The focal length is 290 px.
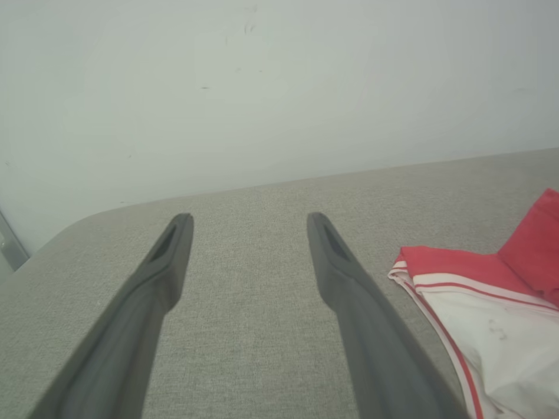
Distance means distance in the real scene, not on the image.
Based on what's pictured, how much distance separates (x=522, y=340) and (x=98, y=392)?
24.4 cm

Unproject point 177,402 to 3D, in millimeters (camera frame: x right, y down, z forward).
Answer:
(-72, 138, 200)

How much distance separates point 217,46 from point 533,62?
0.636m

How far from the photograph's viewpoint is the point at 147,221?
0.437m

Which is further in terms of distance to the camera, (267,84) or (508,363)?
(267,84)

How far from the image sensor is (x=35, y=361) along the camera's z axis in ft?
0.780

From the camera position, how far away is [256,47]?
54.4 centimetres

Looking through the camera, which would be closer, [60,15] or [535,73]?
[60,15]

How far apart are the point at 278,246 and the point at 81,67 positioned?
0.566m

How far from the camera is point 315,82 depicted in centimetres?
57.8

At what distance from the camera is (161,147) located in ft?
2.069

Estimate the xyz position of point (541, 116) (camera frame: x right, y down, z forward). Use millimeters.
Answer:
(572, -203, 631)

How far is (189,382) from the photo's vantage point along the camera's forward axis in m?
0.211

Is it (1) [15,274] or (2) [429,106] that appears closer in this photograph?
(1) [15,274]

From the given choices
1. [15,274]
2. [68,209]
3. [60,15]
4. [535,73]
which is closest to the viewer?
[15,274]

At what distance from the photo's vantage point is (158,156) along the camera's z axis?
0.642m

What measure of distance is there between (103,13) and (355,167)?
0.602m

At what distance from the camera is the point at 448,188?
1.299ft

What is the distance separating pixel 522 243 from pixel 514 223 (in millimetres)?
101

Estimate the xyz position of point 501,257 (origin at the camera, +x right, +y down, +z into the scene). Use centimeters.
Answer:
(19.4, 4.2, 25.8)

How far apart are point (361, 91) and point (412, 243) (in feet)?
1.305

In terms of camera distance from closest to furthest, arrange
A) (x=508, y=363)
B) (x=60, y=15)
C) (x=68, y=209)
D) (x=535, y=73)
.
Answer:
(x=508, y=363), (x=60, y=15), (x=535, y=73), (x=68, y=209)

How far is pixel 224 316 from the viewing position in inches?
10.09
